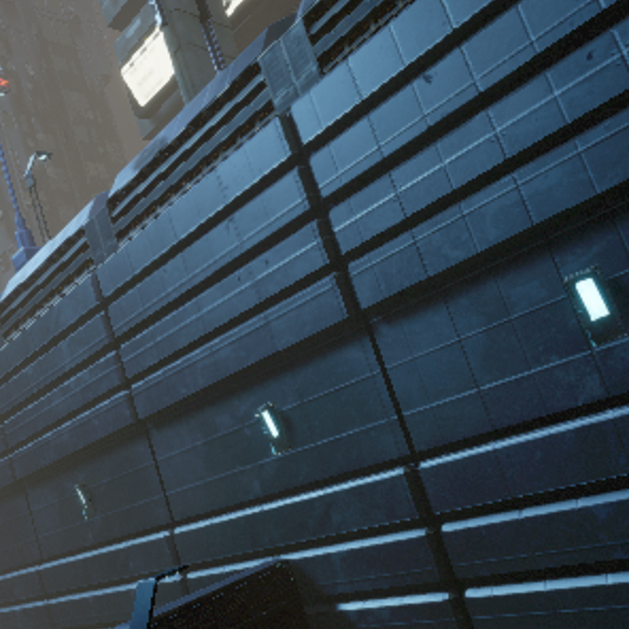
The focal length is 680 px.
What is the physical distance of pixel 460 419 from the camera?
1001 centimetres

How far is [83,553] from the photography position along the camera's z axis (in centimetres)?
1566

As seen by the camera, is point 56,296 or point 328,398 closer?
point 328,398

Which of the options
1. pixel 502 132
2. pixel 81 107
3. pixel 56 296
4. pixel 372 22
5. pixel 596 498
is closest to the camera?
pixel 596 498

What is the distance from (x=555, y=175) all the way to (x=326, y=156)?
343cm

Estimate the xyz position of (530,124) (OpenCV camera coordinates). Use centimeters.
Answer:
(253, -226, 921)

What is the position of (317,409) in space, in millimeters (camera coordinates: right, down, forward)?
(-7, 1624, 11476)

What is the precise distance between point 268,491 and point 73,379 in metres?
6.16

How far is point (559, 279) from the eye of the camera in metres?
9.23

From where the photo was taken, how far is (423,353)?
33.9ft

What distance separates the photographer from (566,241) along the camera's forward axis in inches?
361

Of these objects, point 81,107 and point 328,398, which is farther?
point 81,107

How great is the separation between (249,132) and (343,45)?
7.04ft

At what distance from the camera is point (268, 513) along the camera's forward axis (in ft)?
39.0

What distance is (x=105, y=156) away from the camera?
50918 millimetres

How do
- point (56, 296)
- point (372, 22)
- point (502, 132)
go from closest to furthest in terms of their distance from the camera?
point (502, 132) < point (372, 22) < point (56, 296)

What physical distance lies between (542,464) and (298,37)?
25.1 ft

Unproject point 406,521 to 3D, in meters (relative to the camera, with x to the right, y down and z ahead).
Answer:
(1.33, 3.14, 10.31)

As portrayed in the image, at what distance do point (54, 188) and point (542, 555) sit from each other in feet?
152

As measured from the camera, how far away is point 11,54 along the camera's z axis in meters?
47.8

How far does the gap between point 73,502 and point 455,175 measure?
1204 centimetres

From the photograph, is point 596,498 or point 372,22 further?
point 372,22

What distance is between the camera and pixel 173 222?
13.1 metres
